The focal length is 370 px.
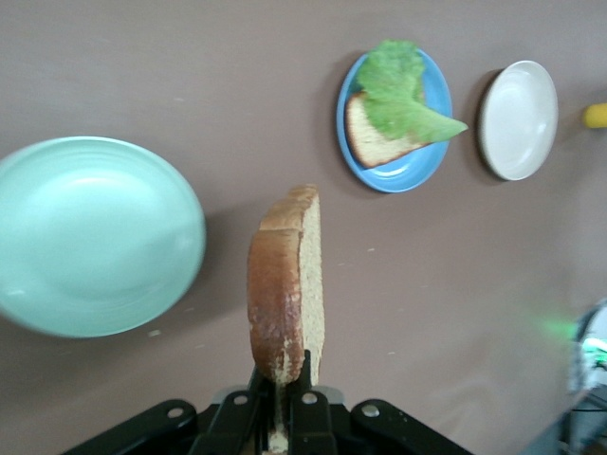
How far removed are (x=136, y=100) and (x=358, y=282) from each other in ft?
1.236

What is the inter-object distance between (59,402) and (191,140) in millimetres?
317

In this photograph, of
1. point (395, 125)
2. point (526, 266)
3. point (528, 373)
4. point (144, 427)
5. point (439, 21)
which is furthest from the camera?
point (528, 373)

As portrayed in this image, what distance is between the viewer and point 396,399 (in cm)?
64.3

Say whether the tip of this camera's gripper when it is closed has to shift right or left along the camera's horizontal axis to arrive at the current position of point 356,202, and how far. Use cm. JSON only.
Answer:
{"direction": "right", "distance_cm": 8.1}

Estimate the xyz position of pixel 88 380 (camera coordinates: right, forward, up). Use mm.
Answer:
(-240, 402, -165)

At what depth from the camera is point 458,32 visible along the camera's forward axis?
1.826 ft

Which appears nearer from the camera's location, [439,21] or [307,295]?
[307,295]

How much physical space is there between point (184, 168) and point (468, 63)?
1.536ft

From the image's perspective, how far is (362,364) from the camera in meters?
0.589

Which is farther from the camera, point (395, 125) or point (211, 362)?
point (395, 125)

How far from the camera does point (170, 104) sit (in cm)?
39.0

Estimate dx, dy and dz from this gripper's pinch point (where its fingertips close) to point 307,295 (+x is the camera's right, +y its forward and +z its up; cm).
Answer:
(1.1, 0.9, 3.2)

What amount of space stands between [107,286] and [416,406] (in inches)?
22.28

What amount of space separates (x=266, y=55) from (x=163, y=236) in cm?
24.0

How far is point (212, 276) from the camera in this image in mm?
447

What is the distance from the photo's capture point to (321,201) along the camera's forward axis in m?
0.499

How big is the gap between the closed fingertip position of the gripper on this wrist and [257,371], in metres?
0.030

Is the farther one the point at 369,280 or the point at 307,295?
the point at 369,280

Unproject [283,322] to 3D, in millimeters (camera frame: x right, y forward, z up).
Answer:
(-8, 126, -31)

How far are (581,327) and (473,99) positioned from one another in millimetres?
697

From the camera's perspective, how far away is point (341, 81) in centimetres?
48.1

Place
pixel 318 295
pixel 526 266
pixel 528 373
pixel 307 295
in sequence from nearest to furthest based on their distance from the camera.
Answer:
pixel 307 295, pixel 318 295, pixel 526 266, pixel 528 373

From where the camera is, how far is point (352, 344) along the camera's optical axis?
1.873 feet

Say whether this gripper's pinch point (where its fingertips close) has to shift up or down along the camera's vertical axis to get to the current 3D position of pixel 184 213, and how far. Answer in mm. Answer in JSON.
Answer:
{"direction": "up", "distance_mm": 82}

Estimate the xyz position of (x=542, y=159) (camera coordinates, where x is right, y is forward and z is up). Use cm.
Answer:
(43.4, 67.2, 13.3)

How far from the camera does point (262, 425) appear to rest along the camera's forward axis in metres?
0.125
